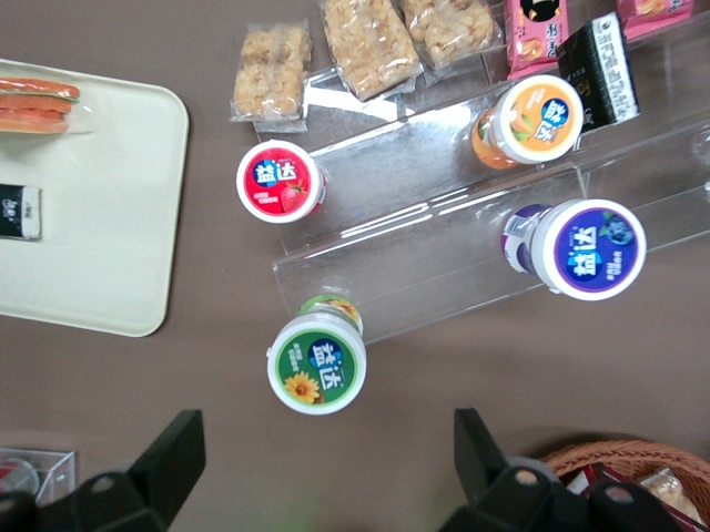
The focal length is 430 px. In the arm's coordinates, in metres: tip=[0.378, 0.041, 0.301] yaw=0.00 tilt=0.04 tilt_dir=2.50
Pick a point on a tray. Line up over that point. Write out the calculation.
Tray: pixel (94, 274)
Going straight down, the gripper lands at: (347, 349)
Error right in the picture: about -0.293 m
Error up in the picture: about 0.019 m
Picture right, in the arm's axes = (cos(yaw), sin(yaw)) = (cos(0.00), sin(0.00)) = (1.000, 0.000)
Picture up, in the arm's axes = (-sin(yaw), cos(yaw)) = (0.000, 1.000)
Move = error right * picture right + error up * picture up = -0.293 * (1.000, 0.000) + 0.019 * (0.000, 1.000) = (-0.293, 0.019) m
New position = tip + move = (0.378, 0.041) + (-0.293, 0.019) = (0.085, 0.060) m
Length of the move = sqrt((-0.293)^2 + 0.019^2) = 0.294 m
Lined up to begin with (within 0.02 m)? 0.294 >= 0.02, so no
